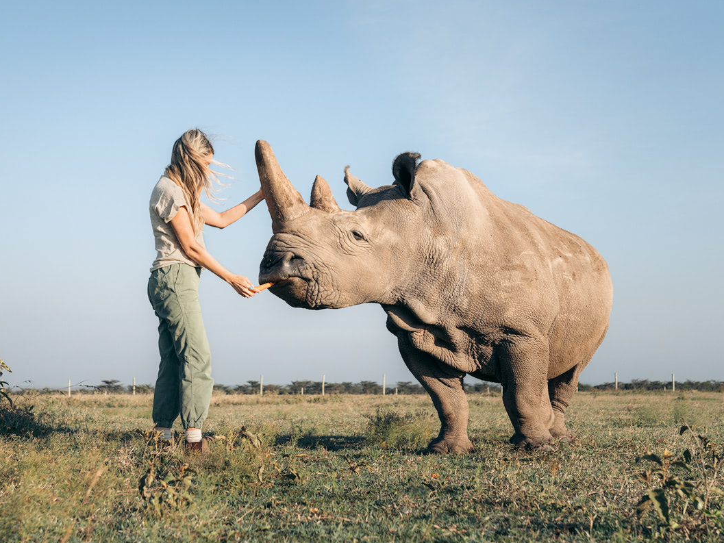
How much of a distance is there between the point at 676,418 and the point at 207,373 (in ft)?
24.0

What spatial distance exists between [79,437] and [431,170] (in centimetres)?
375

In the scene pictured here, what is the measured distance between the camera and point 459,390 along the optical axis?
18.5ft

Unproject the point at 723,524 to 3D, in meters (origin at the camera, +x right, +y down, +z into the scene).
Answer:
(1.46, 1.02, 2.65)

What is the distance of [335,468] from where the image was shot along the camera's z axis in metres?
4.31

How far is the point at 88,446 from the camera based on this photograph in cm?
479

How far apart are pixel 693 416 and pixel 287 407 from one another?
7.58 m

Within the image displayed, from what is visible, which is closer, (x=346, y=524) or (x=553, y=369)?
(x=346, y=524)

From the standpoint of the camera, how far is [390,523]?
2873 mm

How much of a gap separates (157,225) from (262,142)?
1034 mm

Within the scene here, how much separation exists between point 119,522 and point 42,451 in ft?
6.86

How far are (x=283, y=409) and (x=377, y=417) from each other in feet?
21.7

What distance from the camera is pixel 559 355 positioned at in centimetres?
602

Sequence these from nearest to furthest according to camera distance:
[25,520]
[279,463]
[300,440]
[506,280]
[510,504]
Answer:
[25,520] < [510,504] < [279,463] < [506,280] < [300,440]

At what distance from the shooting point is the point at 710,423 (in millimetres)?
8365

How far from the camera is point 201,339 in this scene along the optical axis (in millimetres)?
4616

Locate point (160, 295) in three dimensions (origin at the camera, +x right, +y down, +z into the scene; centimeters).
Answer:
(-144, 17, 463)

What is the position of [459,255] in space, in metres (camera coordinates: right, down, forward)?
(0.77, -0.12, 5.15)

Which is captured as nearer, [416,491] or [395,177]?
[416,491]

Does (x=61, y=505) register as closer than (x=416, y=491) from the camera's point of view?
Yes

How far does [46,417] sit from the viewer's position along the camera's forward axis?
24.3 feet

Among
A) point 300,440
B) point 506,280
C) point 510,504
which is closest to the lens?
point 510,504

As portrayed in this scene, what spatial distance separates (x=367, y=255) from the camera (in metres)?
4.75
